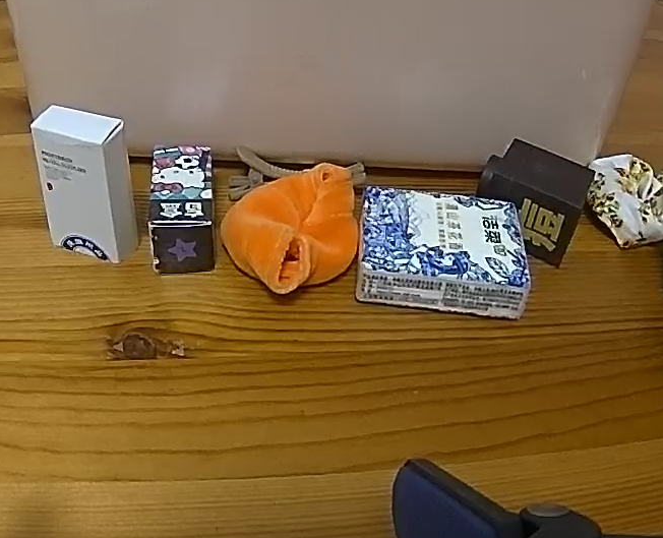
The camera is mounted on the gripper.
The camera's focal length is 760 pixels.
lens-to-wooden table @ column 59, row 392 distance: 24.2cm
real distance the wooden table @ column 59, row 392 to point column 7, row 365: 2.3cm
range delta point column 647, row 234 minus point column 165, row 466: 9.7cm
depth to point column 324, row 131: 32.4cm
distance from camera to point column 7, row 365: 24.6cm
depth excess of point column 418, row 279 over point column 85, row 428: 4.5cm
point column 105, row 234 distance from lens: 27.9cm
